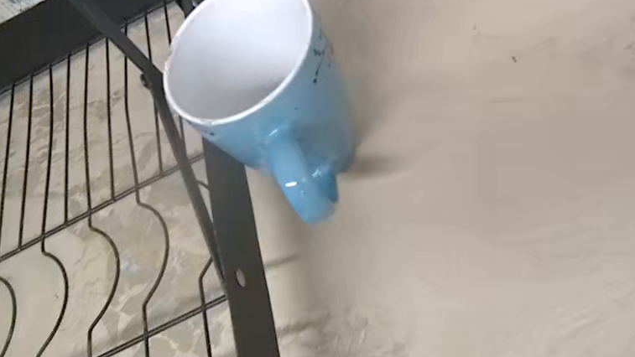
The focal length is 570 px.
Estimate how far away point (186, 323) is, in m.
0.32
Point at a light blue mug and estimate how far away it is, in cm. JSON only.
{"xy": [252, 73], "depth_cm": 32.4}
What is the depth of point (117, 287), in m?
0.35
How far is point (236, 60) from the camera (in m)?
0.32
